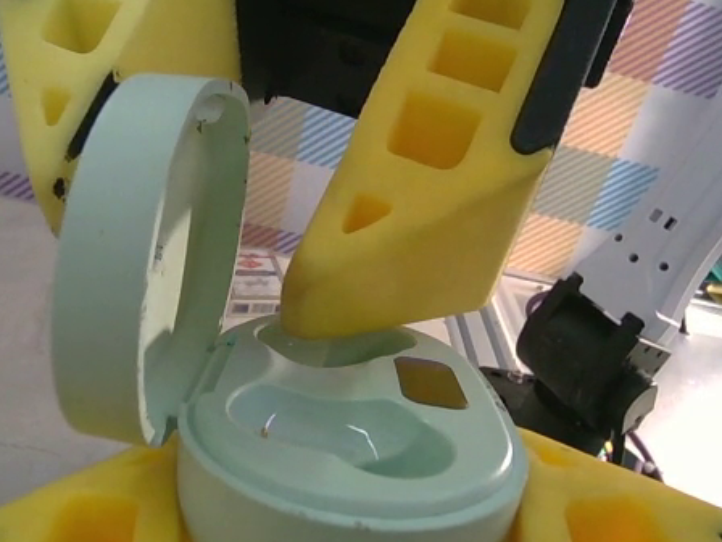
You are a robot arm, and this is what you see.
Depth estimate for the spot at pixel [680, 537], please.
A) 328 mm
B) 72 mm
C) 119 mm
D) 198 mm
B) 72 mm

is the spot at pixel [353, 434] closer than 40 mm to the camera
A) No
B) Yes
A) No

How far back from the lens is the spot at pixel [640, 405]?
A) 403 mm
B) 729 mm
A) 403 mm

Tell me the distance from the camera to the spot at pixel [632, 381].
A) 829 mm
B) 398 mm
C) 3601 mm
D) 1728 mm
B) 398 mm

